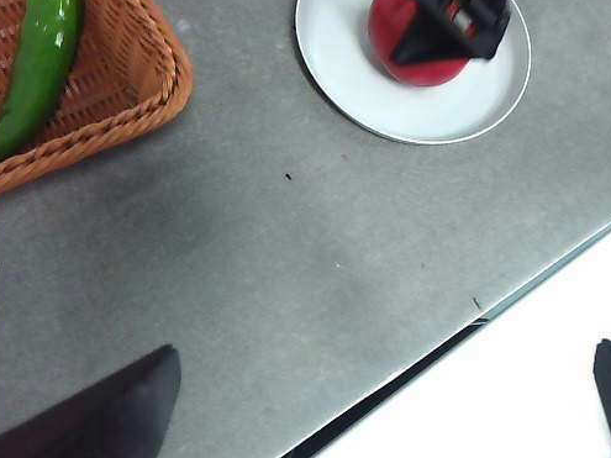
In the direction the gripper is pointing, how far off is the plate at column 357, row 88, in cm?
32 cm

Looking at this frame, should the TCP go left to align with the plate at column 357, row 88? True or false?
true

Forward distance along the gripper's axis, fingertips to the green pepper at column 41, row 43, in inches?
10 in

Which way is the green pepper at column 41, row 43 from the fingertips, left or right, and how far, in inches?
left by 8 in

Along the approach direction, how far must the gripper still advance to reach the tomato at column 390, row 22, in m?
0.31 m

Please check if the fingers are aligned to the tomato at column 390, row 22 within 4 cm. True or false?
false

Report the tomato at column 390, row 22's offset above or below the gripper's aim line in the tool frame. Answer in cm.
up by 6 cm

